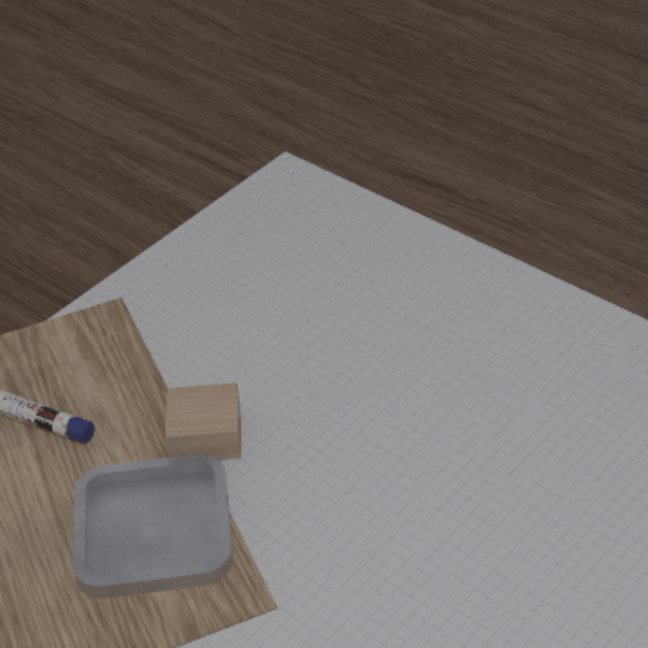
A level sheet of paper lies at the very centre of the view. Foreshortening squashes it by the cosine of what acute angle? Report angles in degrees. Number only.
48
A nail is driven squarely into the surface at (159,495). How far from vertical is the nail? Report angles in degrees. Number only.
0
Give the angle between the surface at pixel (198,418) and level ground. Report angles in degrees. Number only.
0
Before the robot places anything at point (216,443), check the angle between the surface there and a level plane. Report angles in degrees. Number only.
90
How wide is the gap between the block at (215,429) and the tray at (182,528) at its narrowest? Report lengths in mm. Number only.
6
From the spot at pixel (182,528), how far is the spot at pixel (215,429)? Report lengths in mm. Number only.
75
